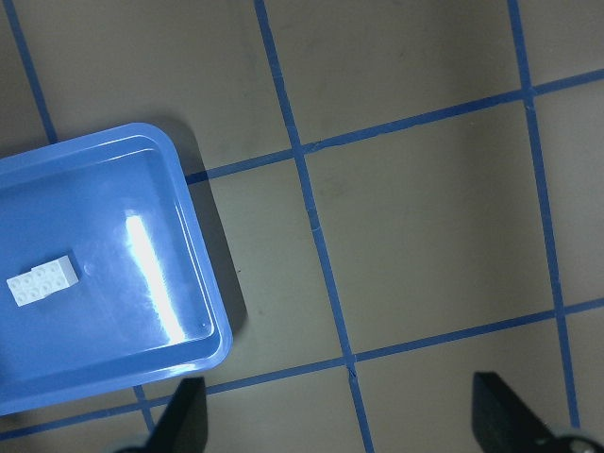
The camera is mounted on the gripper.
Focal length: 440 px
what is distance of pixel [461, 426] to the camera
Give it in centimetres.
about 51 cm

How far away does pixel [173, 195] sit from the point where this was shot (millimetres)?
about 464 mm

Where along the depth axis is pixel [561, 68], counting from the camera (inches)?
about 17 in

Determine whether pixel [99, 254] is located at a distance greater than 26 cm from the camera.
yes

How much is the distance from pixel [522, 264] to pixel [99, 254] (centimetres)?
about 46 cm

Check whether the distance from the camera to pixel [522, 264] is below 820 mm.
yes

